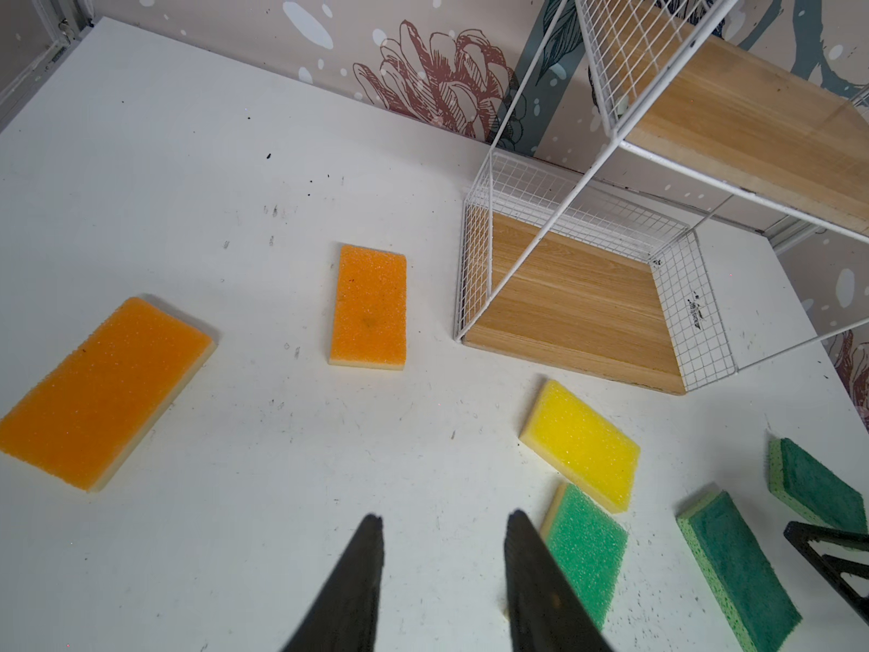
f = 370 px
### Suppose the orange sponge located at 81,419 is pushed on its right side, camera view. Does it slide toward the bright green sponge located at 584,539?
No.

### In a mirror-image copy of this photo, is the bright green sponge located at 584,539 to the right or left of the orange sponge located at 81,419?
Left.

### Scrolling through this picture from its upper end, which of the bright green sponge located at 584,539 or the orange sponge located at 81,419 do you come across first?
The orange sponge.

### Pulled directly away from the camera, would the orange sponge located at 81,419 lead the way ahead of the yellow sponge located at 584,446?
No.

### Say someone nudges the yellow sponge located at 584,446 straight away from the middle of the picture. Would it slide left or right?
Right.

